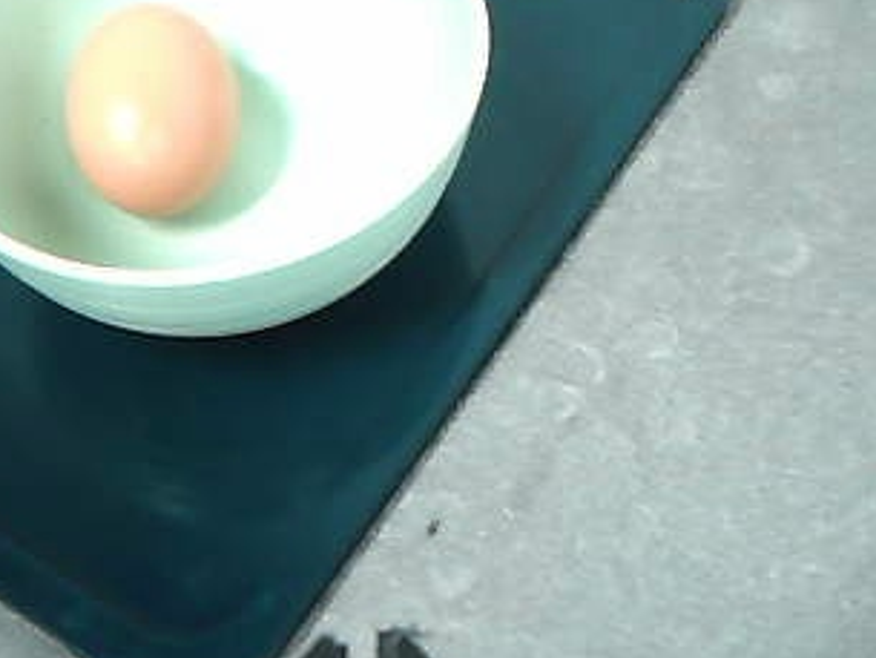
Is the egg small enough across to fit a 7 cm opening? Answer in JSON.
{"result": true}
